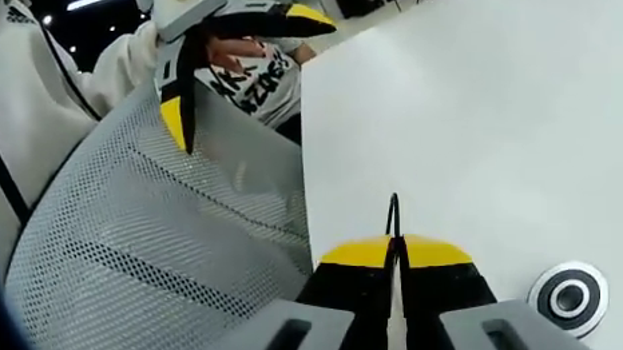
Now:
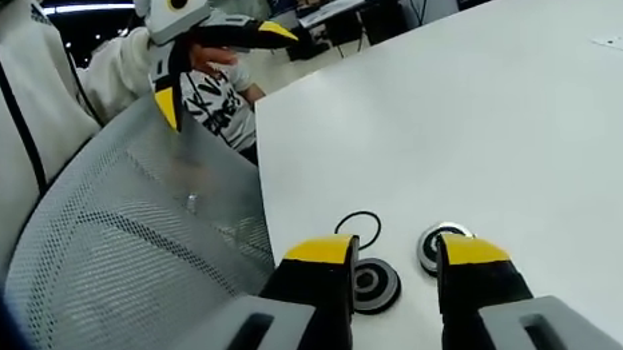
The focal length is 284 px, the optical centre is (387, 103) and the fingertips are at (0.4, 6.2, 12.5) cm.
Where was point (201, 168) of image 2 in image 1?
[225, 159]
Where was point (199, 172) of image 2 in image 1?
[224, 163]
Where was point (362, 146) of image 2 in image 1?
[416, 112]
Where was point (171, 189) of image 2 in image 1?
[189, 184]
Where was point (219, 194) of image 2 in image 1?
[253, 182]
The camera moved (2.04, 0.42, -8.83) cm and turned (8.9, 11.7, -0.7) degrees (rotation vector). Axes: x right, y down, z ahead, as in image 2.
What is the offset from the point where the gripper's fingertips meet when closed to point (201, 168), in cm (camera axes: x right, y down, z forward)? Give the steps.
Same point in image 1: (225, 159)
Lens distortion: too large to triangulate
Depth by eye ~ 26.9 cm
Right of the camera ~ -21.5 cm
Down from the camera ~ 7.6 cm
From the fingertips = (right, down, depth) - fingertips = (-21.5, 7.6, 26.9) - (0.4, 6.2, 12.5) = (-21.9, 1.4, 14.4) cm
If I closed now, would that point be between the fingertips? no
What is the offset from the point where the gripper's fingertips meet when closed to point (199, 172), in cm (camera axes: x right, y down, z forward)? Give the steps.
Same point in image 1: (224, 163)
Lens distortion: too large to triangulate
Depth by eye ~ 26.2 cm
Right of the camera ~ -21.2 cm
Down from the camera ~ 7.9 cm
From the fingertips = (right, down, depth) - fingertips = (-21.2, 7.9, 26.2) - (0.4, 6.2, 12.5) = (-21.6, 1.7, 13.7) cm
If I closed now, would that point be between the fingertips? no
